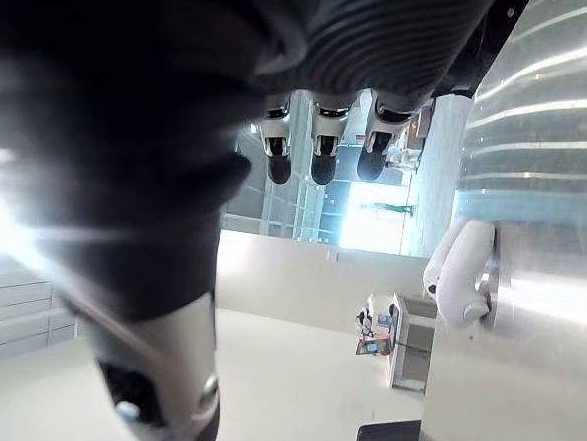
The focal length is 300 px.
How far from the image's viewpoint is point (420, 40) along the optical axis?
0.077 m

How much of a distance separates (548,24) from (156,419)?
39.1 cm

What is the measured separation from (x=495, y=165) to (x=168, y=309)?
41.0cm

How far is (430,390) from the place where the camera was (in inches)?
21.86

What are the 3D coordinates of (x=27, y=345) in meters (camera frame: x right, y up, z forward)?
(-1.824, -0.853, 1.938)

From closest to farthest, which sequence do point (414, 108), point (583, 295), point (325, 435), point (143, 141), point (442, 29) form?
point (143, 141)
point (442, 29)
point (414, 108)
point (583, 295)
point (325, 435)

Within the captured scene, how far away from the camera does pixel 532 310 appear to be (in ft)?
0.850

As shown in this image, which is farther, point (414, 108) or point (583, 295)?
point (583, 295)

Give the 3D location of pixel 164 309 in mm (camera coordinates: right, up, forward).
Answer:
(-27, -18, 60)

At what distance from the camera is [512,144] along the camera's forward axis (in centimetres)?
32.6

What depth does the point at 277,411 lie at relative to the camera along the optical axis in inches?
62.15

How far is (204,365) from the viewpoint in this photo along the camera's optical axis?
71mm

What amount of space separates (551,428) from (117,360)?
0.299m

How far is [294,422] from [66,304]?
177.0cm

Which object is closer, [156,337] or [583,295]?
[156,337]

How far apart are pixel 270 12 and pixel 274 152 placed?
12.8 cm

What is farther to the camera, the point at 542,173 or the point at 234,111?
the point at 542,173

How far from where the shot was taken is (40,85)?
1.66 inches

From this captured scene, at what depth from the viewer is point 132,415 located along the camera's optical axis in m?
0.068

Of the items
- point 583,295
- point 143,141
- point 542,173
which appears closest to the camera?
point 143,141

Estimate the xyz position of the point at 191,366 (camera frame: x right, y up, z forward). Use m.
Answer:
(-0.024, -0.034, 0.068)

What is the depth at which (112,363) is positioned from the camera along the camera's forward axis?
6.3 centimetres

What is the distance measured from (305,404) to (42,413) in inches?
52.58
